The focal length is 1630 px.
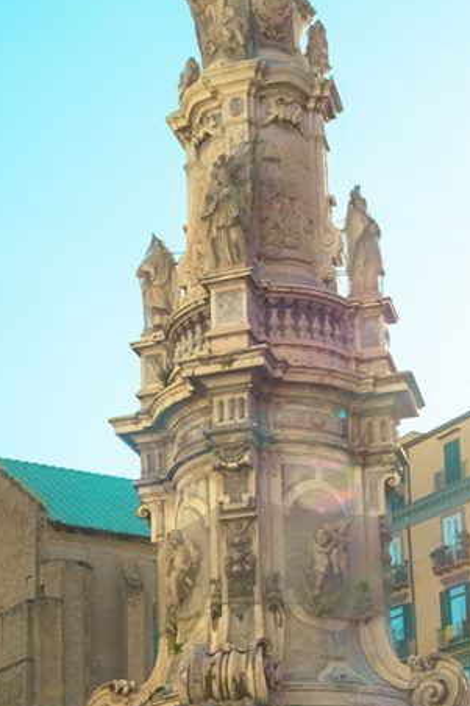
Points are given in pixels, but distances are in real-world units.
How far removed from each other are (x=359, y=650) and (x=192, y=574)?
276cm

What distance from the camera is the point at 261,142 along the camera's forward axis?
27.3m

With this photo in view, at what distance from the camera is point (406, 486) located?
184 feet

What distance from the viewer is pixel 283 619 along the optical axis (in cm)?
2403

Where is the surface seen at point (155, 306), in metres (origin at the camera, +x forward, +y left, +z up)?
(28.53, 1.40, 0.81)

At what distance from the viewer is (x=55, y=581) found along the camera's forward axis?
65702 millimetres

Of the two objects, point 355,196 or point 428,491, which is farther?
point 428,491

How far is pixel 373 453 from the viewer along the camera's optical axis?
25.7 metres

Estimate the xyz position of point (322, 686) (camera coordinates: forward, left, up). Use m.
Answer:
(23.49, -1.25, -4.79)

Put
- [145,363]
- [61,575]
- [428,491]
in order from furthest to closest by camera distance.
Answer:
[61,575] > [428,491] > [145,363]

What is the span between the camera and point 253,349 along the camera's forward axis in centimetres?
2475

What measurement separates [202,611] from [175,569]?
943mm

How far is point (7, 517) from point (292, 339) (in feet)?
151

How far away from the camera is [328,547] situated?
24.5 metres

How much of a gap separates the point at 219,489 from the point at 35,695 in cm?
4178

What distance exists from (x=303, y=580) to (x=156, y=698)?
289 centimetres

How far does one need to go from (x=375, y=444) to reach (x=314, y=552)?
87.2 inches

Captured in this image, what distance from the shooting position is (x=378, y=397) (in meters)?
25.8

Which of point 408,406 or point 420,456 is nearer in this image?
point 408,406

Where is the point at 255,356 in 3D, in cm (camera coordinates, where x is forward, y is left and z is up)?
(2460, -30, -6)

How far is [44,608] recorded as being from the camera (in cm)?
6516

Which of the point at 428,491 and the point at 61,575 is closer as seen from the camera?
the point at 428,491

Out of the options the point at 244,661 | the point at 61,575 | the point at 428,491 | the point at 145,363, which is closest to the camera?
the point at 244,661
